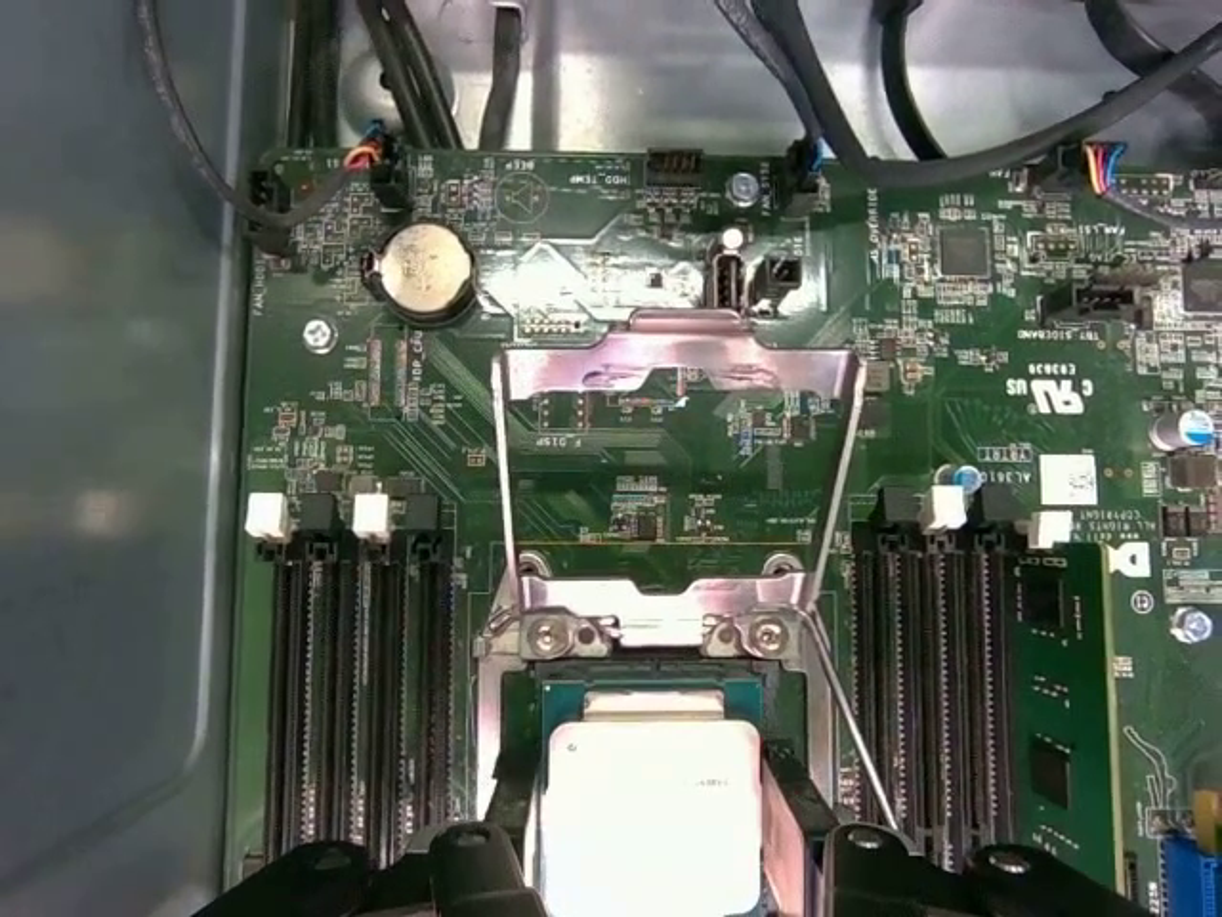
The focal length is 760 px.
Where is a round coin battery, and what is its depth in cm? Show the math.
Position in the image: (424, 262)
Edges: (392, 232), (456, 322)
Span in the image = √((456 − 392)² + (322 − 232)²) = 110 px
Physical span ≈ 2.4 cm
Distance from the camera = focal length × physical span ÷ span in the image = 760 × 2.4 ÷ 110 = 16.6 cm
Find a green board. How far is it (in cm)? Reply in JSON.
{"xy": [629, 251], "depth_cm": 17.2}
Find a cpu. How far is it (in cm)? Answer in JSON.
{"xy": [650, 820], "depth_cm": 14.2}
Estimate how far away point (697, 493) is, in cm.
16.7
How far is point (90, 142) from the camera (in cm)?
11.8
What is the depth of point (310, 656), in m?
0.158
